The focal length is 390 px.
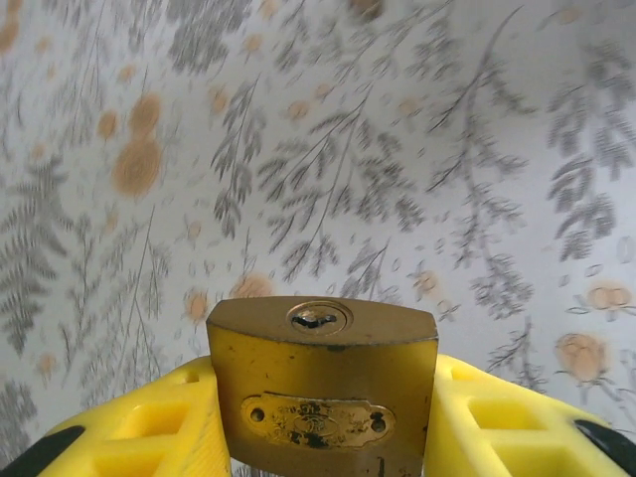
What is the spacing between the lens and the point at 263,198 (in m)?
0.23

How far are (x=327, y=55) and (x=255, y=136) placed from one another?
0.07 meters

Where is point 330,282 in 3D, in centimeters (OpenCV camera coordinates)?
(0.5, 2.3, 20.7)

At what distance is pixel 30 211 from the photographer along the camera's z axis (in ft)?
1.04

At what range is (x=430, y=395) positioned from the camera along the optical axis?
0.07 m

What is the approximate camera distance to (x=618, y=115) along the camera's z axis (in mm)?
174

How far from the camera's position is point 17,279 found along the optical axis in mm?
303

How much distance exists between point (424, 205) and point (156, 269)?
0.571 feet

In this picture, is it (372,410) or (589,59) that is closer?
(372,410)

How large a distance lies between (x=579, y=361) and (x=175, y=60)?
1.035ft

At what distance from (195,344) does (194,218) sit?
0.260 ft

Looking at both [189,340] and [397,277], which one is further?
[189,340]

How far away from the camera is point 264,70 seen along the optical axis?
0.26m

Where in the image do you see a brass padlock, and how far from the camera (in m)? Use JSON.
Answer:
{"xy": [323, 383], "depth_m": 0.072}

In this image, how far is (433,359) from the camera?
74 millimetres

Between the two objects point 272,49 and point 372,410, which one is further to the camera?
point 272,49

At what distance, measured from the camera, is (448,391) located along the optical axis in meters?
0.07

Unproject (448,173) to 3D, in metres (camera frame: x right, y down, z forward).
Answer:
(0.065, -0.033, 0.197)
